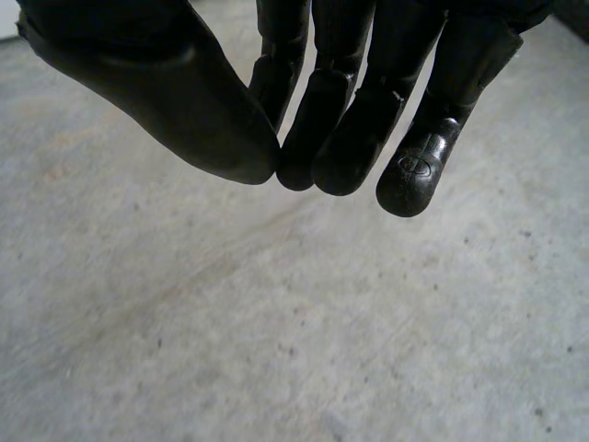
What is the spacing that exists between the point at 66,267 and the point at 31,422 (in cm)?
19.6

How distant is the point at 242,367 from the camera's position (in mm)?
504

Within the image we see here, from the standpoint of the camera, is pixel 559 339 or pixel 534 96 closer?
pixel 559 339

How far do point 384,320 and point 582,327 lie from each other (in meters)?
0.37

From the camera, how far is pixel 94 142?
621 mm

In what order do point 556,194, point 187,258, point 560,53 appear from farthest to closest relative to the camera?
point 560,53
point 556,194
point 187,258

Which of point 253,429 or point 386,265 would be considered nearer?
point 253,429

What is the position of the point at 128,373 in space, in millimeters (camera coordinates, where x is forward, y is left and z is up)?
(475, 215, -205)

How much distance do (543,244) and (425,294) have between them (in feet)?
0.96

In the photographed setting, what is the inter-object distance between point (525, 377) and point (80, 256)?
2.335ft

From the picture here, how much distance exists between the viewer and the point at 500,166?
77.3 centimetres

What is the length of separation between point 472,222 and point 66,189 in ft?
2.35

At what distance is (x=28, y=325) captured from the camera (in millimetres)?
480

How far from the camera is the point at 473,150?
0.78 meters

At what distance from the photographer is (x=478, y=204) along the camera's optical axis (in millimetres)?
713

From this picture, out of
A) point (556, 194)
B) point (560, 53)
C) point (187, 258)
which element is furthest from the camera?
point (560, 53)

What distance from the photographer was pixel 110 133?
0.63 metres

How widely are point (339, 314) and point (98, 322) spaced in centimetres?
34.7

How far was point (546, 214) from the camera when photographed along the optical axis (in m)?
0.74

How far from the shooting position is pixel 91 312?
50.1 cm

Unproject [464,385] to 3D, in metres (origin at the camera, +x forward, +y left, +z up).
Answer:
(0.545, -0.262, -0.254)

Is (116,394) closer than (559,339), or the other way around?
(116,394)

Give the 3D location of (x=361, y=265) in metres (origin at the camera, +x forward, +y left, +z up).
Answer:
(0.608, -0.117, -0.080)
